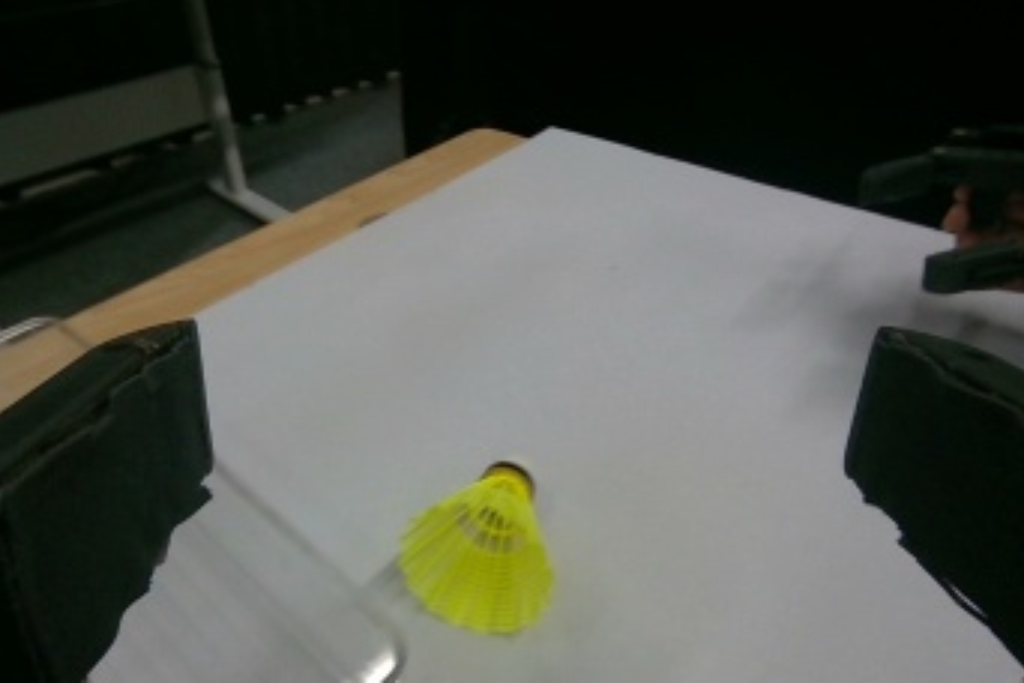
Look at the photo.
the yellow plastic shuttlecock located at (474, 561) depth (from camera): 29.0 cm.
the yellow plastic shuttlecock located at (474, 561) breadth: 6.2 cm.
